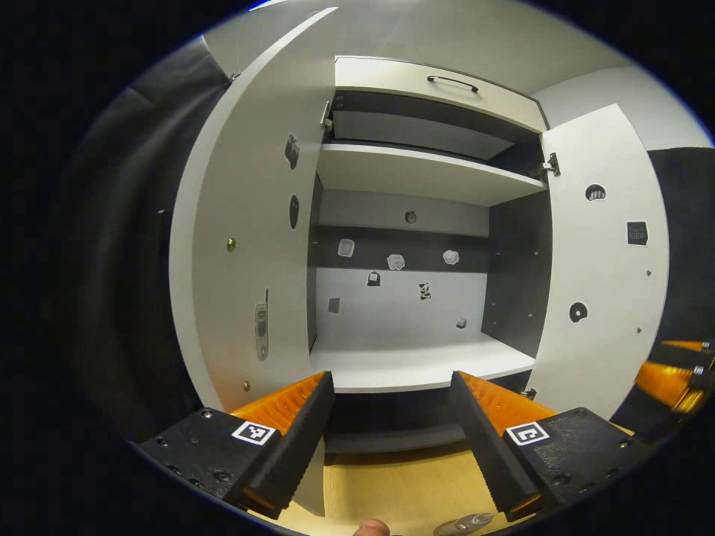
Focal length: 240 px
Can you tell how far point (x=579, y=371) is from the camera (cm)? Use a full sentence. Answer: The estimated depth of point (x=579, y=371) from the camera is 25.1 cm.
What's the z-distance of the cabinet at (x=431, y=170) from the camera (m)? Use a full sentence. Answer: From where the picture was taken, the cabinet at (x=431, y=170) is about 0.414 m away.
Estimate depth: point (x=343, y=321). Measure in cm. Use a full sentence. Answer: Measured from the camera, point (x=343, y=321) is 67.2 cm away.
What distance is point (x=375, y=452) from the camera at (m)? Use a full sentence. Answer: Seen from the camera, point (x=375, y=452) lies at a depth of 0.362 m.
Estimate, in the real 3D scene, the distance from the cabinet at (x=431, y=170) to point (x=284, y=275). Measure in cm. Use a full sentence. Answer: The vector from the cabinet at (x=431, y=170) to point (x=284, y=275) has a length of 35.7 cm.
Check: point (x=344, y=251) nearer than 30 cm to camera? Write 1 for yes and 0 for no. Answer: 0
